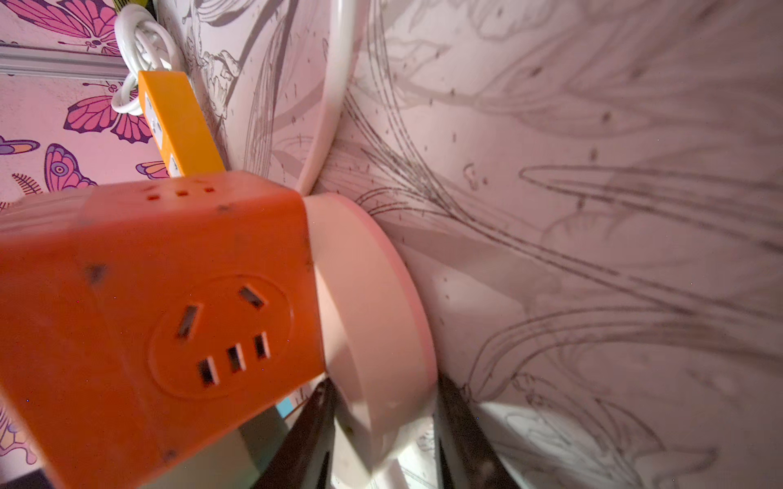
Operator: sideways and vertical correction to aim the gripper at the orange cube adapter at pixel x=161, y=327 (cm)? Just the number. Positive means right and down.
Robot: [-5.2, -4.3]
